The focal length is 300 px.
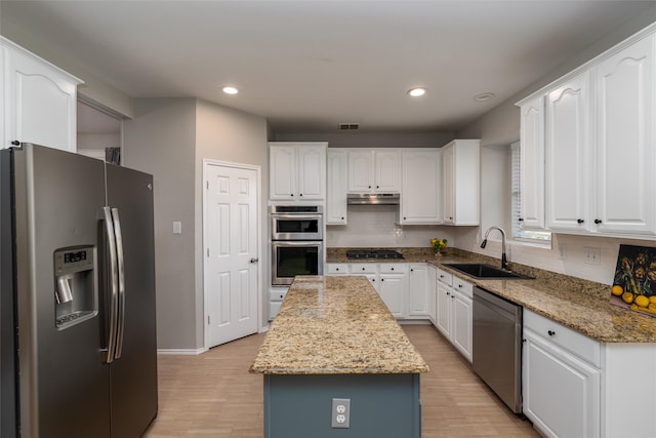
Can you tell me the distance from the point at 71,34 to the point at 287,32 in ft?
4.78

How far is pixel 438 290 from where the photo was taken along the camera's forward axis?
360cm

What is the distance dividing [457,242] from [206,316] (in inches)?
135

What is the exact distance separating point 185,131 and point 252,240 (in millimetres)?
1394

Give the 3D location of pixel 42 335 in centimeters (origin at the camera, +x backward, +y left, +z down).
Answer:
(-124, 117, 48)

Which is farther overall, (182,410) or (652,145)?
(182,410)

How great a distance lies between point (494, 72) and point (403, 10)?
4.04 feet

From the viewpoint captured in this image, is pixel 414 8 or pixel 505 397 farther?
pixel 505 397

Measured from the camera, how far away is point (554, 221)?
2.10 metres

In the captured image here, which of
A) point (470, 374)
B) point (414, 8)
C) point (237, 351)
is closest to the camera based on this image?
point (414, 8)

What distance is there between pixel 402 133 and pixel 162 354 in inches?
162

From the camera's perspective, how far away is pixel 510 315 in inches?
81.7

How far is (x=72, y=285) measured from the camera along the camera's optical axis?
1420 millimetres

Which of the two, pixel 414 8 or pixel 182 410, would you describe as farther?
pixel 182 410

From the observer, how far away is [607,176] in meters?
1.68

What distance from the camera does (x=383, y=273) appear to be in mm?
3875

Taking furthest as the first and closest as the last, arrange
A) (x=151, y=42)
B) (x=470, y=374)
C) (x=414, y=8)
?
(x=470, y=374), (x=151, y=42), (x=414, y=8)

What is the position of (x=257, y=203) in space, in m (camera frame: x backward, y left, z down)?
(-3.69, 0.86, -0.19)

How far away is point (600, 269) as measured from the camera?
2076mm

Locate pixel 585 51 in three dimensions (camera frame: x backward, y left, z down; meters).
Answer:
(-2.17, -1.86, -1.20)

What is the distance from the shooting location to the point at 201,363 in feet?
9.70

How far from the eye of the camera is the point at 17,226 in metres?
1.21

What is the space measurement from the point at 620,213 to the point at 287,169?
313 centimetres
